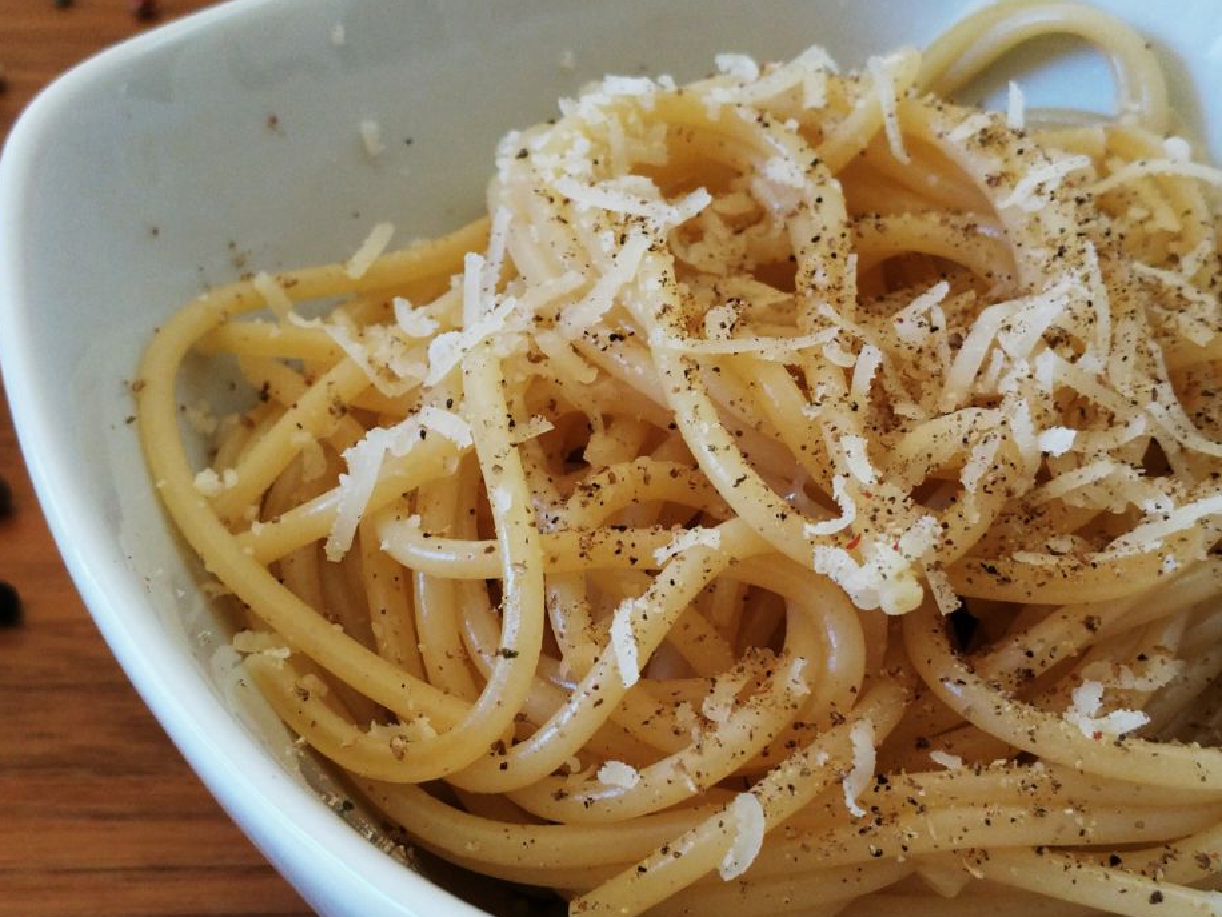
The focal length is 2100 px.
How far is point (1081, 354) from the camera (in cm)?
20.7
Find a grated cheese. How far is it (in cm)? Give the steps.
Location: (374, 462)
Opposite edges: (326, 553), (439, 407)
Span in the image = sqrt((439 - 326)^2 + (553 - 407)^2) = 185 px
Real span: about 1.8 cm
Distance = focal length * real span / span in the image = 2100 * 1.8 / 185 = 20.4 cm
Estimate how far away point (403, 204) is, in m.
0.25
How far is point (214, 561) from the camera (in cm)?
21.0
